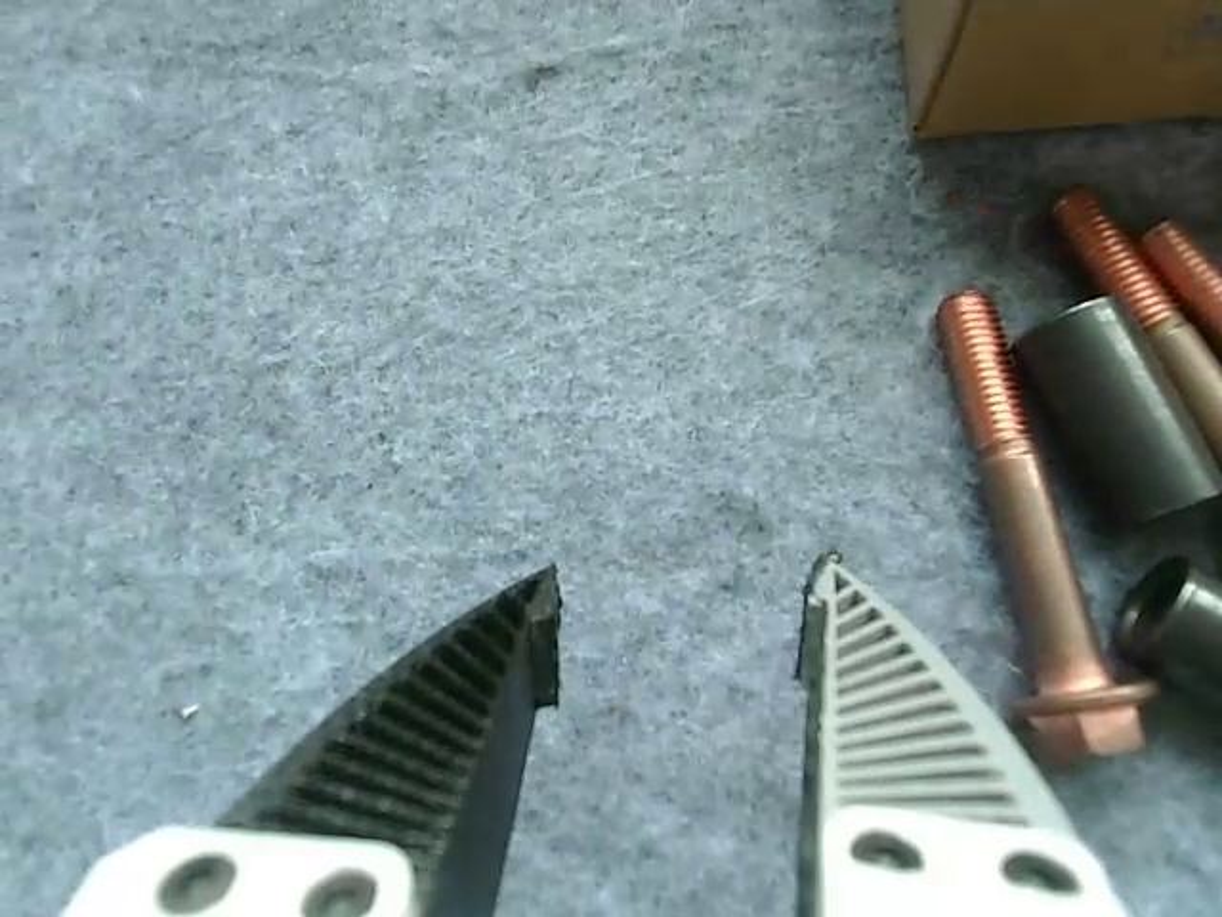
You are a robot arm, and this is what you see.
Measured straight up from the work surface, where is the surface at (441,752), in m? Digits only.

0.056

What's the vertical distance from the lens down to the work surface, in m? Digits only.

0.149

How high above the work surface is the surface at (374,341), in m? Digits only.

0.000

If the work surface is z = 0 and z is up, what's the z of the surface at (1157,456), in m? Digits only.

0.015

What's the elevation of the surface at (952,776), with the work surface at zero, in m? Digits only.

0.055

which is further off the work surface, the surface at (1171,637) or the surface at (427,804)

surface at (427,804)

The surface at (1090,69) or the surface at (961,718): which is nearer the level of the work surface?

surface at (1090,69)

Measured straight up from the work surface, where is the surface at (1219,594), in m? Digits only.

0.016

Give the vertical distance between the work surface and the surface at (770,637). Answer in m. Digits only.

0.000

